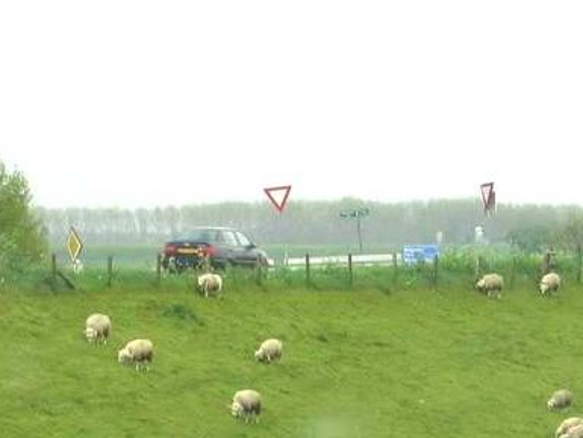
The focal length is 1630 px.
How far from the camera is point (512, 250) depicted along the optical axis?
2814 inches

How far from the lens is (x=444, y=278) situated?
5491cm

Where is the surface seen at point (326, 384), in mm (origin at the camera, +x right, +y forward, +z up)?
(875, 41281, -4155)

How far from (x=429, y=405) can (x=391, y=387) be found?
138 centimetres

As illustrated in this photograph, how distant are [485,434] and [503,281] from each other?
54.6 feet

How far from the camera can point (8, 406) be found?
34386mm

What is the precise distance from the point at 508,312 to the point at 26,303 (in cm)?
1718

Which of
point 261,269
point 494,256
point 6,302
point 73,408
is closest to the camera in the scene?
point 73,408

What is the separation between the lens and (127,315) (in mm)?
43153

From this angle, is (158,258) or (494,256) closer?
(158,258)

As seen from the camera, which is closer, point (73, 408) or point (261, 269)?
point (73, 408)

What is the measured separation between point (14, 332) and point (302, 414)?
280 inches

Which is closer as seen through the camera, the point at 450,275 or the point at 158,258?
the point at 158,258

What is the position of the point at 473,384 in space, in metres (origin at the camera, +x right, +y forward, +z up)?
(4.89, 43.94, -4.47)

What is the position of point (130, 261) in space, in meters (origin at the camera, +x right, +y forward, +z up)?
(-5.21, 54.34, -1.39)

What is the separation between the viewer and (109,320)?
1646 inches

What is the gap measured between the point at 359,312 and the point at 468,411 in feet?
25.9

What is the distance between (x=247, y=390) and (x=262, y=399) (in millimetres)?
588

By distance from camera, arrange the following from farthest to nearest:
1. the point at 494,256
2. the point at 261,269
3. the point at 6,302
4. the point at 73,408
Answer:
the point at 494,256 > the point at 261,269 > the point at 6,302 > the point at 73,408

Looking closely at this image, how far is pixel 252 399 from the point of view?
37233 mm

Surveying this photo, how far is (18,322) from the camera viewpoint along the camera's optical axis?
40521mm

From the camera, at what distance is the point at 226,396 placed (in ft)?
126

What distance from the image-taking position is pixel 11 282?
4353cm
